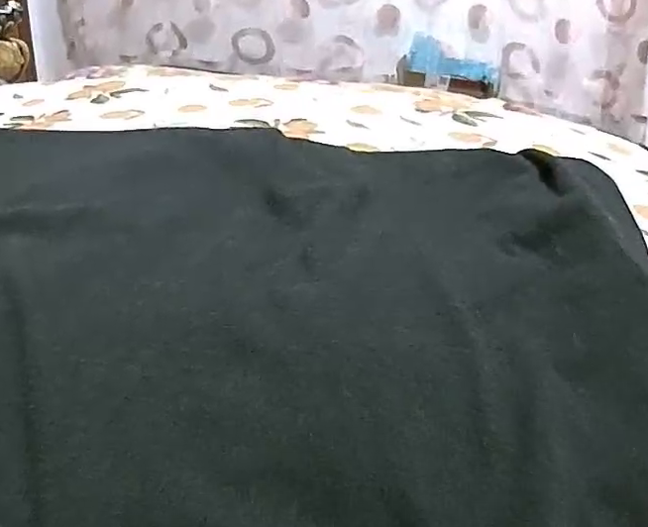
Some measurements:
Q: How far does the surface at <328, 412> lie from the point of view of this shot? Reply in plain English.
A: The surface at <328, 412> sits 15.2 centimetres from the camera.
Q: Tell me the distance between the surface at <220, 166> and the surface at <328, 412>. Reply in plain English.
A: From the surface at <220, 166> to the surface at <328, 412> it is 16.0 centimetres.
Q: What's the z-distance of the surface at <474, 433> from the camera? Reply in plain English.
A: The distance between the lens and the surface at <474, 433> is 15.1 centimetres.
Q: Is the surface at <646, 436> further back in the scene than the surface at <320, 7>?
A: Nope
